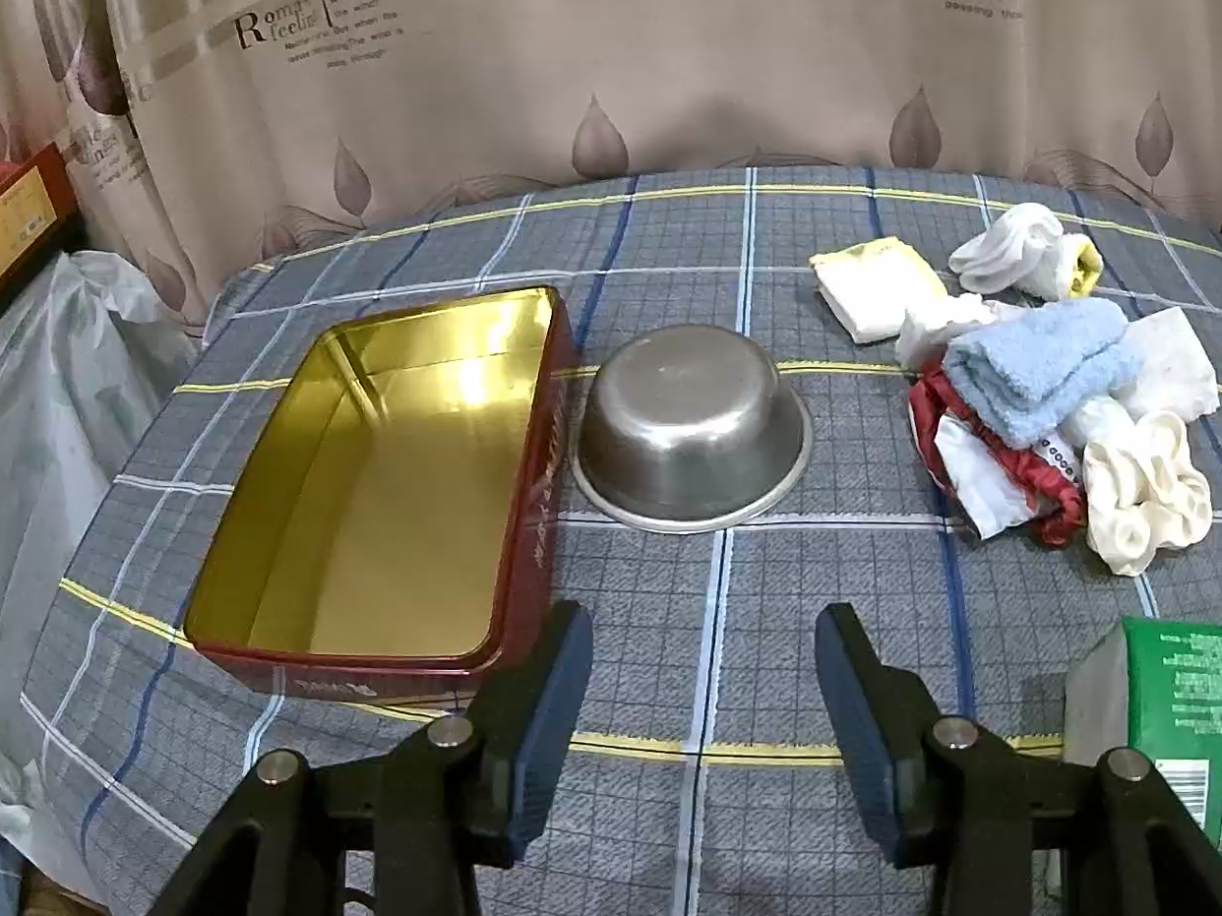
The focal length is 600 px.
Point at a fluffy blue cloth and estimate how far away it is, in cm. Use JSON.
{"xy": [1025, 371], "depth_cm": 24.9}
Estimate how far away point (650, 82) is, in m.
0.447
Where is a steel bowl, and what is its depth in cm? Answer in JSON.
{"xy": [692, 437], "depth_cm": 27.1}
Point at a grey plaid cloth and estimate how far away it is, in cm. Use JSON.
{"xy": [702, 894], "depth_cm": 17.1}
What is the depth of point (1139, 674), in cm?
14.9
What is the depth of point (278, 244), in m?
0.575
